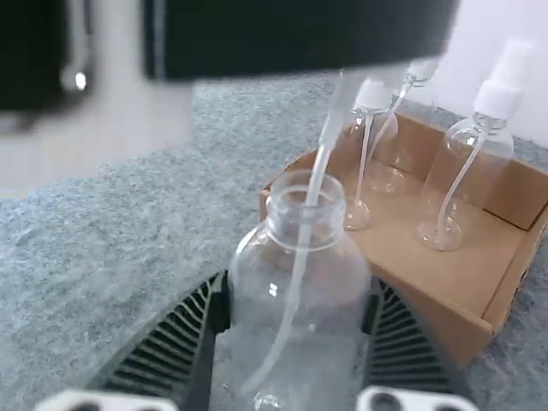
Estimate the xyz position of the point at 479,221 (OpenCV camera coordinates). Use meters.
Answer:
(0.160, 0.012, 0.315)

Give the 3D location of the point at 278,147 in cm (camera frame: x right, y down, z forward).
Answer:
(-0.3, -5.6, 36.8)

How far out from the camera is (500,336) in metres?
0.233

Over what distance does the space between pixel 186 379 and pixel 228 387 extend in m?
0.141

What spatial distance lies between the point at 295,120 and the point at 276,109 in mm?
29

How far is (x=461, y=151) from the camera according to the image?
10.29 inches

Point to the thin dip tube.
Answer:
[324,163]

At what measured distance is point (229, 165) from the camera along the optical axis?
1.148ft

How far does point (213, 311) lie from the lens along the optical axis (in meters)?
0.114

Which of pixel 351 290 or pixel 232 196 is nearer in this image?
pixel 351 290

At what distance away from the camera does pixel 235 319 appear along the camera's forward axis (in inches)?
4.74

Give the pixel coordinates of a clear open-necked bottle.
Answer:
[295,318]

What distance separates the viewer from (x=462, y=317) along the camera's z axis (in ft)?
0.678

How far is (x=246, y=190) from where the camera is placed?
32.8 cm

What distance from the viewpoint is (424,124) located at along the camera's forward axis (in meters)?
0.323

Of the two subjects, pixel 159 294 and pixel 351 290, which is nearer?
pixel 351 290

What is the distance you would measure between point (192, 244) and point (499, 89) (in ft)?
0.728

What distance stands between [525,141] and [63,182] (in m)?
0.468
